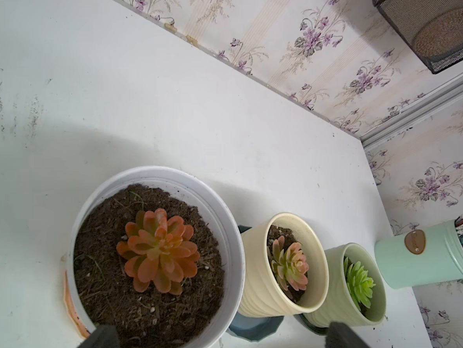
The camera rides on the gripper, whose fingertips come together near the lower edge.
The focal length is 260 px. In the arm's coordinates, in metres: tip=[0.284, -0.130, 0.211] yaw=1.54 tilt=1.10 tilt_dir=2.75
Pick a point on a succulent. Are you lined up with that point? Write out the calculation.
Succulent: at (159, 253)
Spot straight below the gripper: (129, 342)
Error right in the image ≈ 0.006 m
Error up in the image ≈ 0.052 m
Image right, in the arm's axes = (cos(yaw), sin(yaw)) = (cos(1.54), sin(1.54)) = (0.031, 1.000)
Image up, in the arm's axes = (-sin(yaw), cos(yaw)) = (-1.000, 0.031)
Move = error right × image right + error up × image up = 0.006 × (0.031, 1.000) + 0.052 × (-1.000, 0.031) = (-0.052, 0.008) m
New position = tip + move = (0.284, -0.130) + (-0.052, 0.008) = (0.232, -0.122) m
Length of the move = √((-0.052)² + 0.008²) = 0.053 m
Lined up (within 0.02 m)? 0.053 ≥ 0.02, so no
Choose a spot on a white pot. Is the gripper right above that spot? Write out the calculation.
White pot: at (264, 299)
Spot straight below the gripper: (129, 342)
Error right in the image ≈ 0.141 m
Error up in the image ≈ 0.039 m
Image right, in the arm's axes = (cos(yaw), sin(yaw)) = (cos(1.54), sin(1.54)) = (0.031, 1.000)
Image up, in the arm's axes = (-sin(yaw), cos(yaw)) = (-1.000, 0.031)
Move = error right × image right + error up × image up = 0.141 × (0.031, 1.000) + 0.039 × (-1.000, 0.031) = (-0.035, 0.142) m
New position = tip + move = (0.284, -0.130) + (-0.035, 0.142) = (0.249, 0.012) m
Length of the move = √((-0.035)² + 0.142²) = 0.146 m
Lined up (within 0.02 m)? 0.146 ≥ 0.02, so no
